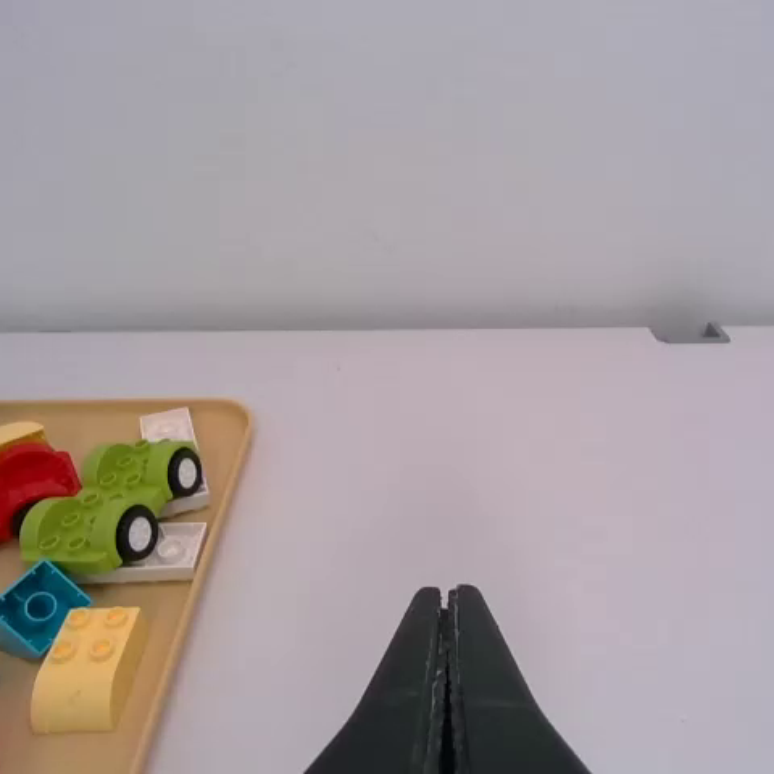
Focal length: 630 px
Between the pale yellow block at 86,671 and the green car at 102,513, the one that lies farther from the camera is the green car.
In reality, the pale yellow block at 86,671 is 0.037 metres wide.
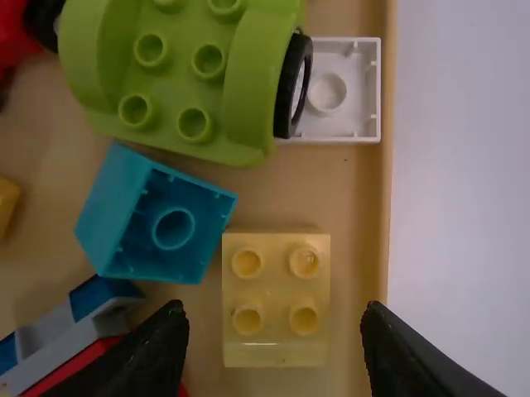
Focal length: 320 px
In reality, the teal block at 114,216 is 0.042 metres wide.
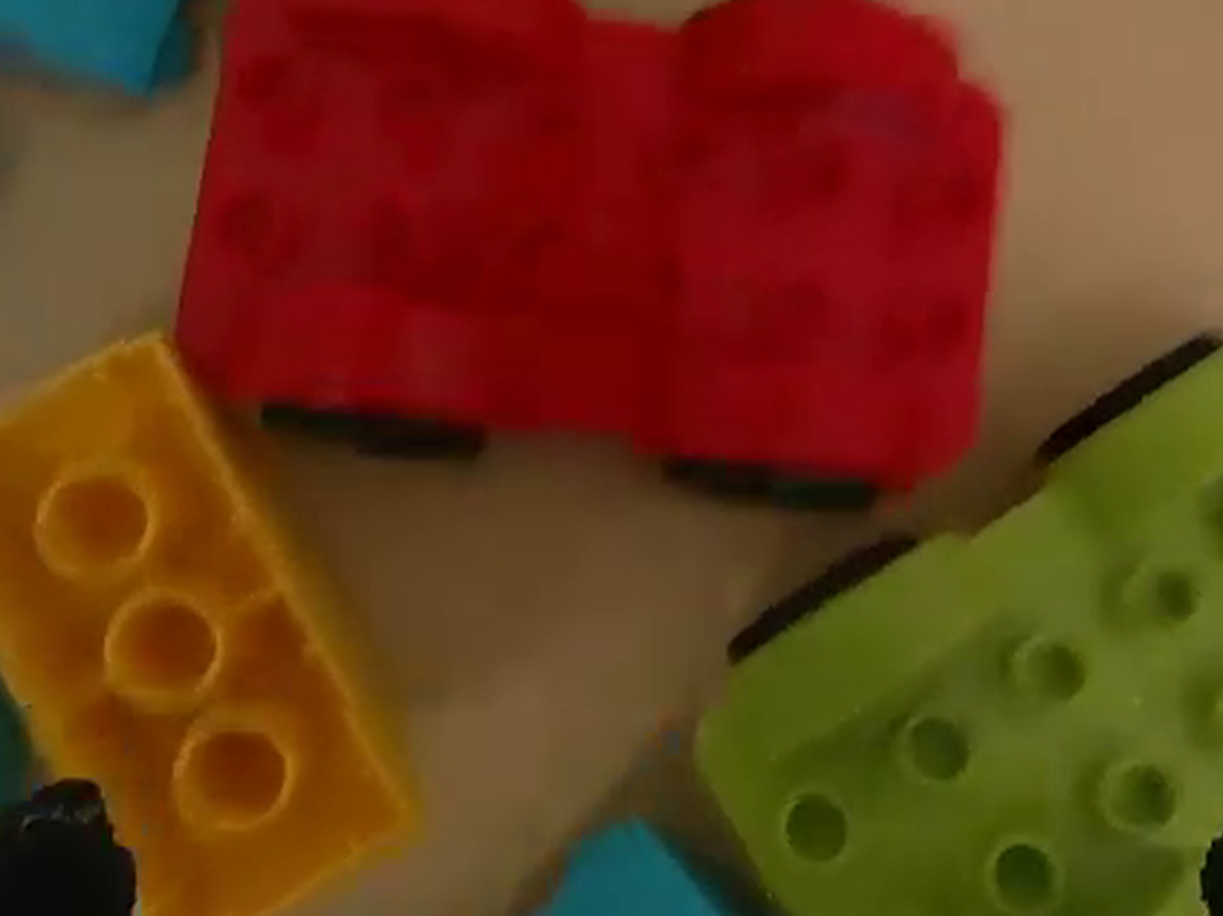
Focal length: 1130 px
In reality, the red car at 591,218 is 0.051 metres wide.
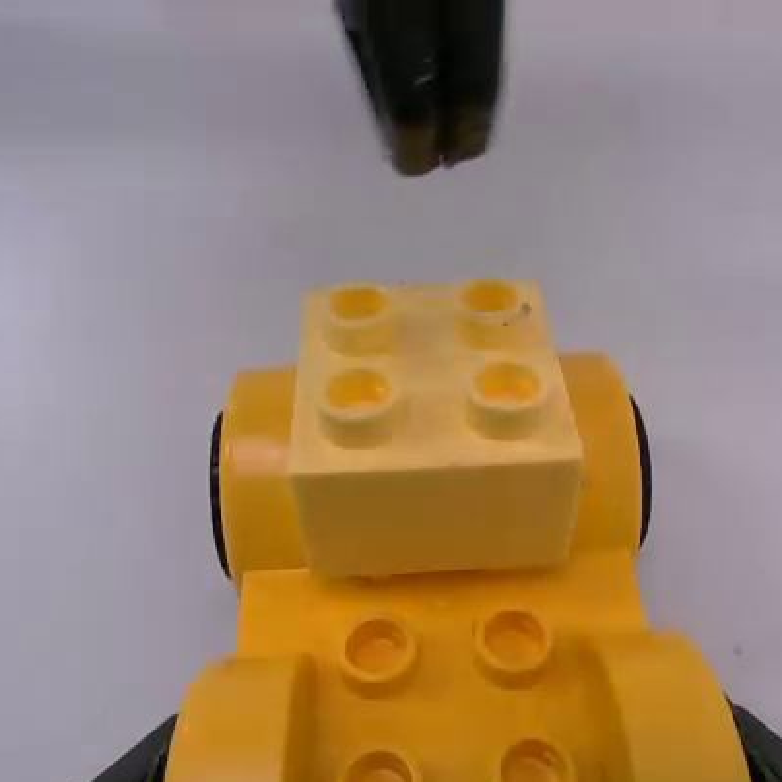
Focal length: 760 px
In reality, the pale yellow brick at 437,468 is 0.033 metres wide.
